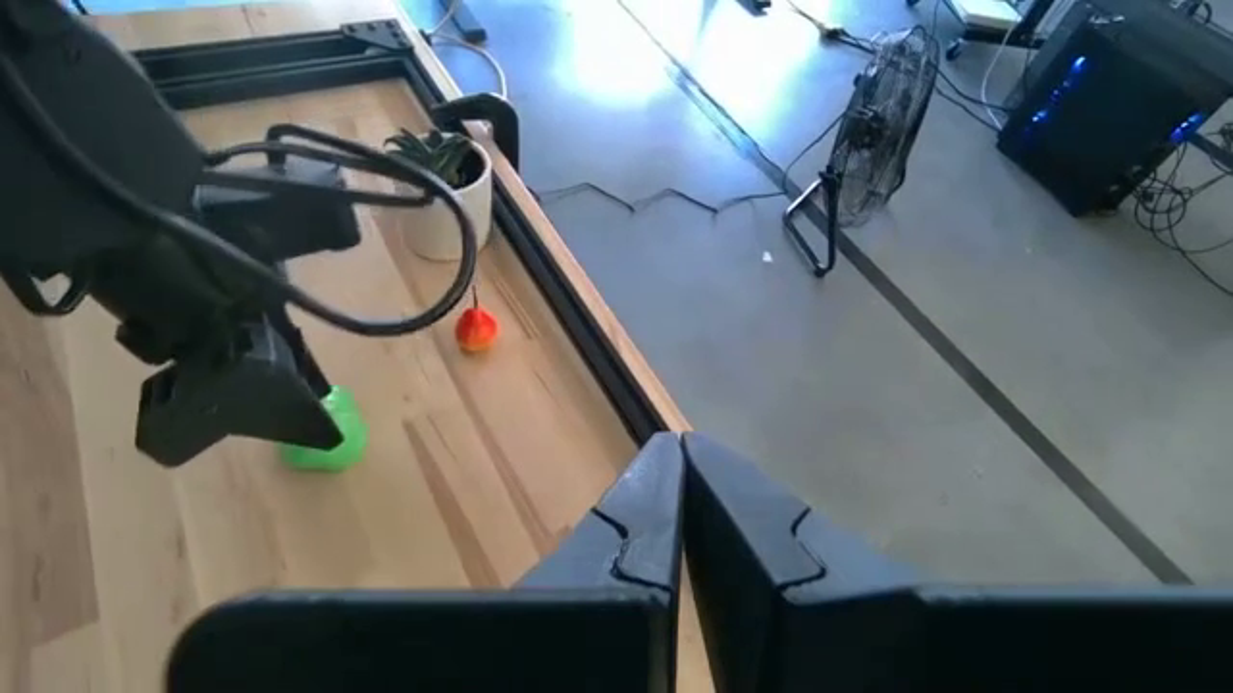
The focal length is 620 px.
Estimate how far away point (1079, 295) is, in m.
2.053
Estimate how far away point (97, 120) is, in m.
0.171
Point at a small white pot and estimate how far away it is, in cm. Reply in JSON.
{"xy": [430, 233], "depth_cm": 49.7}
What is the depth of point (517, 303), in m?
0.508
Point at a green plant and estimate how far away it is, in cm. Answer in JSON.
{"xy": [438, 151], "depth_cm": 48.1}
